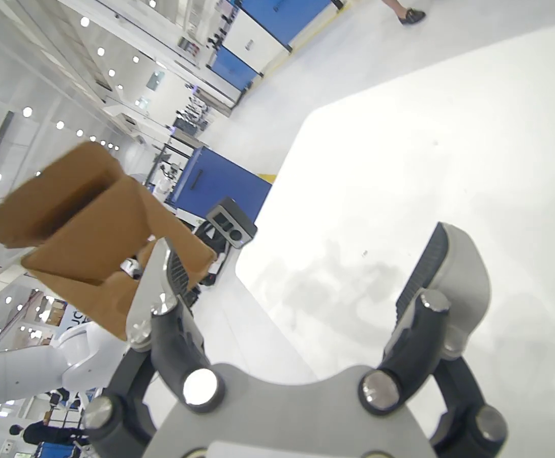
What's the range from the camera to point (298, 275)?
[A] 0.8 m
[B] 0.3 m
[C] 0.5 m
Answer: C
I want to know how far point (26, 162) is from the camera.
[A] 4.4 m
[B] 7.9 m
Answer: A
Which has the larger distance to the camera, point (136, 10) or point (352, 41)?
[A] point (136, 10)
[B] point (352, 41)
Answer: A
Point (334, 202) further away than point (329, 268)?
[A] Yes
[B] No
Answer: A
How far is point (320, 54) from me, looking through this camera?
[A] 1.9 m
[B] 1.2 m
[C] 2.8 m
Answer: C
